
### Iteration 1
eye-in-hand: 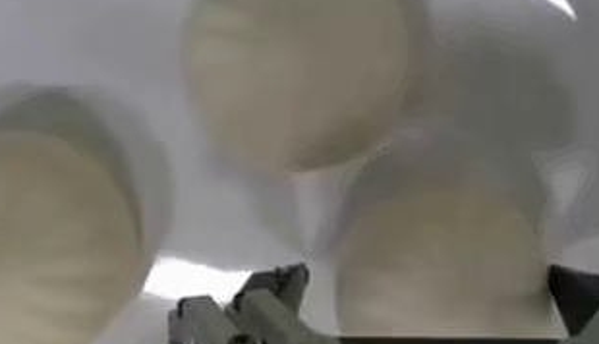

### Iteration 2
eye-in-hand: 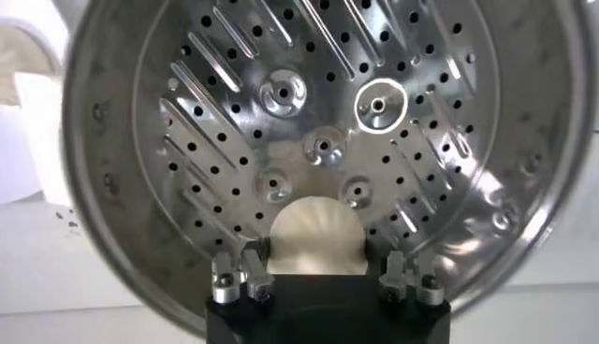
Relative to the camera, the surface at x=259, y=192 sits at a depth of 25.4 cm.
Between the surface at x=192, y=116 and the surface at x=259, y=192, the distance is 7.9 cm.
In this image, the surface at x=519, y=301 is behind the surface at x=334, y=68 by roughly 27.9 cm.
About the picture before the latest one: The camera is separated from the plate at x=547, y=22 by 22.7 cm.
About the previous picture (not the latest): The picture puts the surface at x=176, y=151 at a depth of 24.8 cm.
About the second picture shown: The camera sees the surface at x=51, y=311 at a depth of 47.3 cm.
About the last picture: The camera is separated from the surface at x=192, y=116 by 22.4 cm.
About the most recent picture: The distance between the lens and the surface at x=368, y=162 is 25.0 cm.
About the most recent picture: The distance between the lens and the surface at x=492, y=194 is 24.3 cm.
